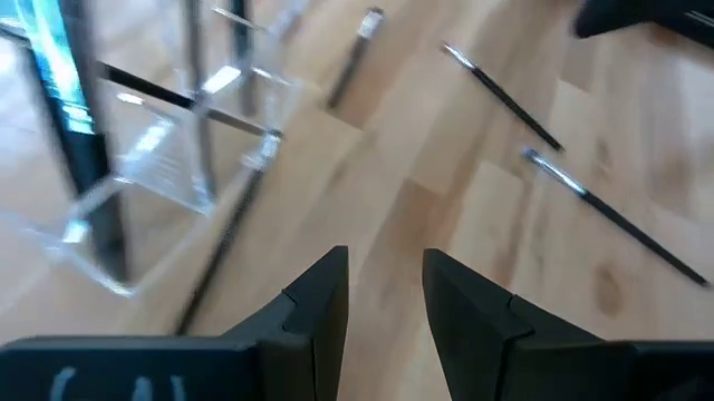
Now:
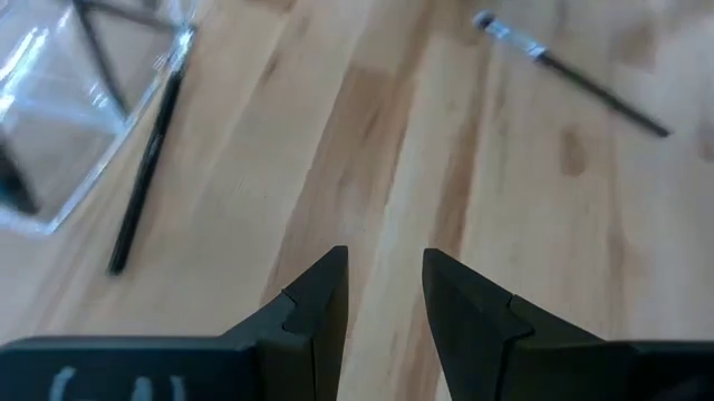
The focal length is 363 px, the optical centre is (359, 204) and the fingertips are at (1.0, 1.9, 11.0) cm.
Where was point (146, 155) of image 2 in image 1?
[220, 238]
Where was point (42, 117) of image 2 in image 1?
[152, 192]
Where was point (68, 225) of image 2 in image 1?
[146, 292]
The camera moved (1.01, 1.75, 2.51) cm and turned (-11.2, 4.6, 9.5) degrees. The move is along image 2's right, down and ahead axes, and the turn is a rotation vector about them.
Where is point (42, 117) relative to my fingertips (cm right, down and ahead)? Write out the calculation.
Match in image 1: (152, 192)
Lens distortion: small
Without the rotation = (152, 192) rotated by (11.2, -4.6, -9.5) degrees = (102, 157)
Parallax in x = 102 - 42 = 60 px
Pixels from centre = 102 - 359 = -257 px
Depth = (focal length * move right - pixels from centre * move ahead) / parallax = (363 * 1.01 - (-257) * 2.51) / 60 = (366.63 - (-645.07)) / 60 = 1011.7 / 60 = 16.9 cm
Right of the camera ≈ -15.0 cm
Down from the camera ≈ -4.1 cm
From the fingertips = (right, down, depth) - fingertips = (-15.0, -4.1, 16.9) - (1.0, 1.9, 11.0) = (-16.0, -6.0, 5.9) cm
Between the fingers? no
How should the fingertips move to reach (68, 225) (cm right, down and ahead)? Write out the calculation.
Match in image 1: (146, 292)
Lens distortion: small
Without the rotation = (146, 292) rotated by (11.2, -4.6, -9.5) degrees = (126, 259)
Parallax in x = 126 - 68 = 58 px
Pixels from centre = 126 - 359 = -233 px
Depth = (focal length * move right - pixels from centre * move ahead) / parallax = (363 * 1.01 - (-233) * 2.51) / 58 = (366.63 - (-584.83)) / 58 = 951.46 / 58 = 16.4 cm
Right of the camera ≈ -13.3 cm
Down from the camera ≈ 1.0 cm
From the fingertips = (right, down, depth) - fingertips = (-13.3, 1.0, 16.4) - (1.0, 1.9, 11.0) = (-14.3, -0.9, 5.4) cm
Between the fingers? no
